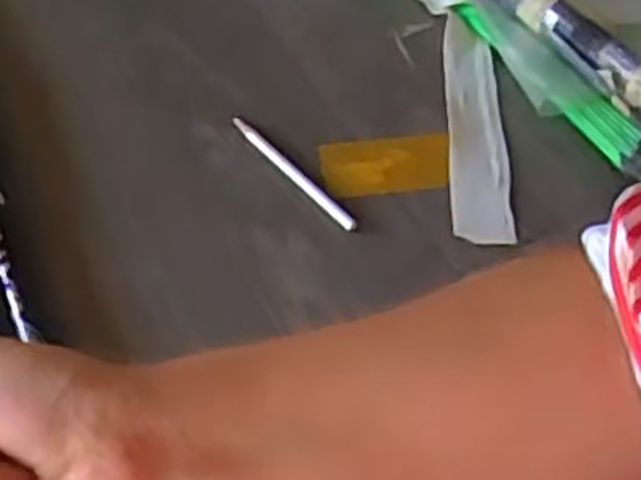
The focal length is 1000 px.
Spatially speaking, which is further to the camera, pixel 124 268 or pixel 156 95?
pixel 156 95

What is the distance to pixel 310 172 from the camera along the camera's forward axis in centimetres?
70.1

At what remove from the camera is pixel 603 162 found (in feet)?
2.265

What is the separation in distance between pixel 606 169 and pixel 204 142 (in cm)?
28.1

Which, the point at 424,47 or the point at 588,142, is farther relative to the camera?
the point at 424,47

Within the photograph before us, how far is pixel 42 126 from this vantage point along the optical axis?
0.702 meters

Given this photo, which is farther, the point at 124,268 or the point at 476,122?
the point at 476,122

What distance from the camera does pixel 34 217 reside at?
64.9 cm

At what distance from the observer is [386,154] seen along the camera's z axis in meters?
0.705

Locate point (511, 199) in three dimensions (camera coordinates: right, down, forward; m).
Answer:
(0.130, -0.028, 0.683)

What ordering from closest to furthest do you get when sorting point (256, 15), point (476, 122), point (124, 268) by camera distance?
point (124, 268) < point (476, 122) < point (256, 15)

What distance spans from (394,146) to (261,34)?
0.520 ft

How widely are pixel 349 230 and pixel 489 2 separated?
23.5 cm

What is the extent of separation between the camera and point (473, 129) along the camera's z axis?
709 millimetres

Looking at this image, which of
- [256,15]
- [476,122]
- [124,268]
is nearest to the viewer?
[124,268]

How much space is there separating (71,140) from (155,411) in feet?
1.336

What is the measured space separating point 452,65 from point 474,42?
1.00 inches

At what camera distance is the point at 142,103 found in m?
0.727

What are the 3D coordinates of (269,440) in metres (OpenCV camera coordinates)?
(-0.017, 0.065, 0.332)

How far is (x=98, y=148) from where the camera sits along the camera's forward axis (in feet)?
2.287

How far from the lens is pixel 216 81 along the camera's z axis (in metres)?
0.751

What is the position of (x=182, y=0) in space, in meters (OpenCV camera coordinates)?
(-0.114, -0.197, 0.808)

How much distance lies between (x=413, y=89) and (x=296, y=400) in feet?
1.481
